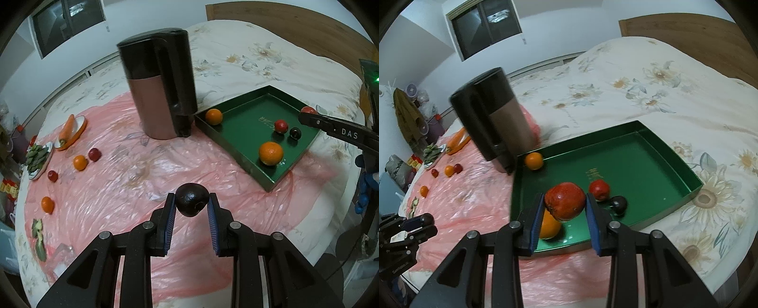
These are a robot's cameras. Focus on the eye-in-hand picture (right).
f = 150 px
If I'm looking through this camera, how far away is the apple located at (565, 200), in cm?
10.4 centimetres.
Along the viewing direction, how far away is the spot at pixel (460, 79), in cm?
146.4 centimetres.
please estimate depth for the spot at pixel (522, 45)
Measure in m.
1.405 metres.
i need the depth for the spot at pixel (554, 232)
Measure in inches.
6.8 inches.
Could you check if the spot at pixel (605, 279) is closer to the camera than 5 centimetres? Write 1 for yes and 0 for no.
0
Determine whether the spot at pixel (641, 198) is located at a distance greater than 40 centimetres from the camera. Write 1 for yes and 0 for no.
0
